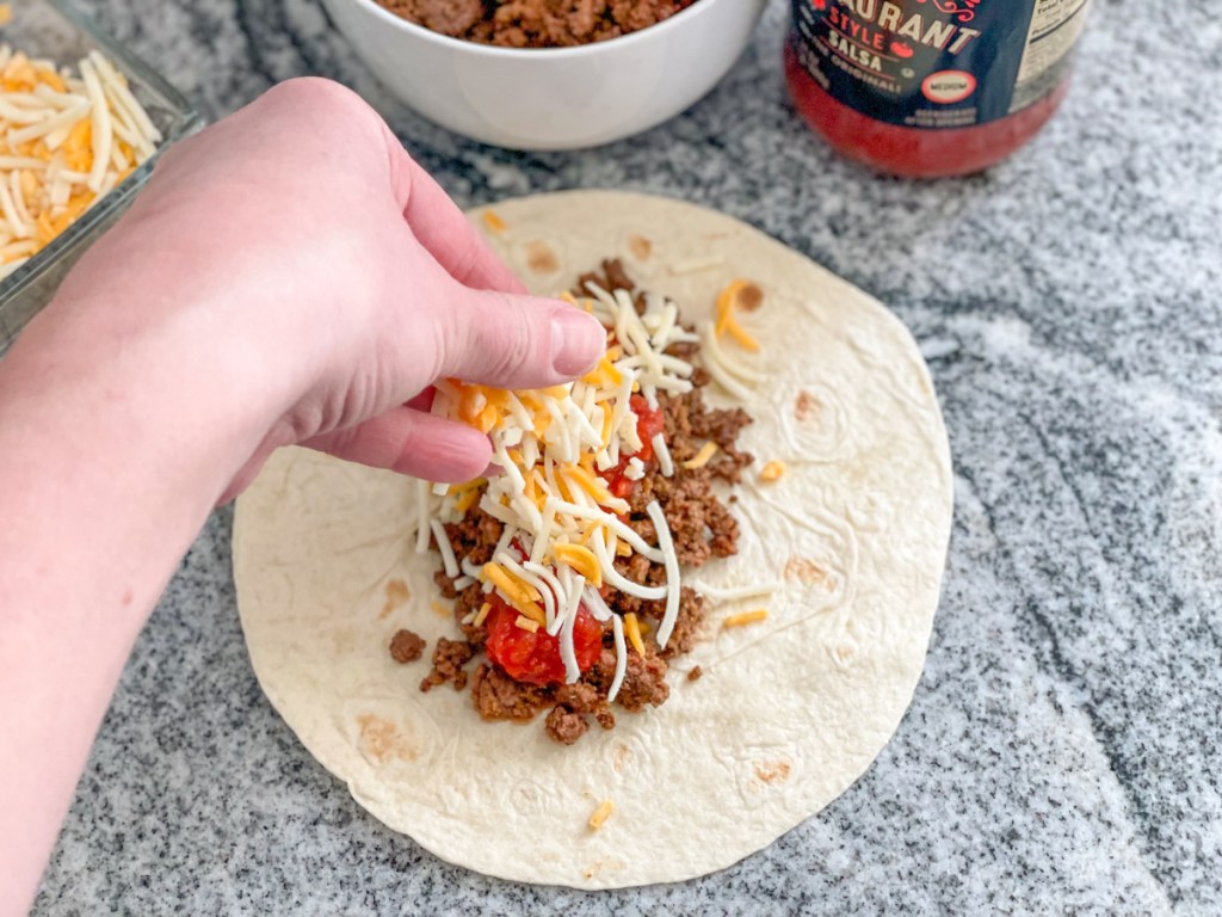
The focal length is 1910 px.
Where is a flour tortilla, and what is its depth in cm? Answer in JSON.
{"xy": [752, 676], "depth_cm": 61.7}
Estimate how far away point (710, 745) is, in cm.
61.1
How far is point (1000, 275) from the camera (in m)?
0.68
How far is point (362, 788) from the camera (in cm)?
61.0
